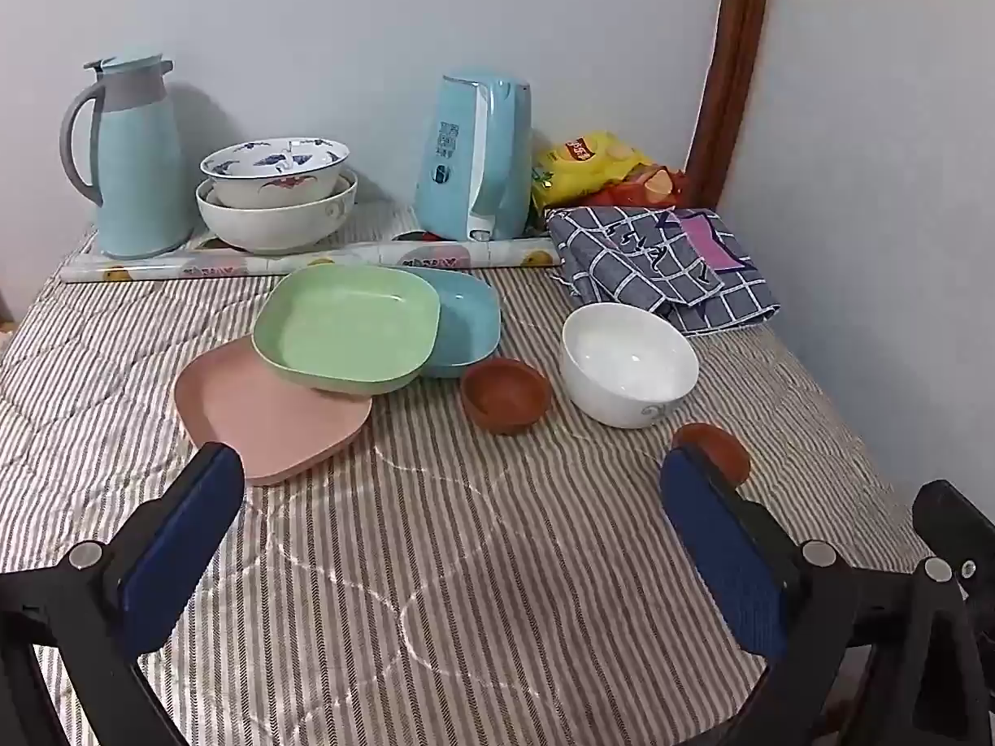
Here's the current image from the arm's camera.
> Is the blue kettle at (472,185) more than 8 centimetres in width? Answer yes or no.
Yes
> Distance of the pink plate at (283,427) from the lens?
0.358 metres
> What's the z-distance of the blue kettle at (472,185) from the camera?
0.560 metres
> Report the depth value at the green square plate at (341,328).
0.416 metres
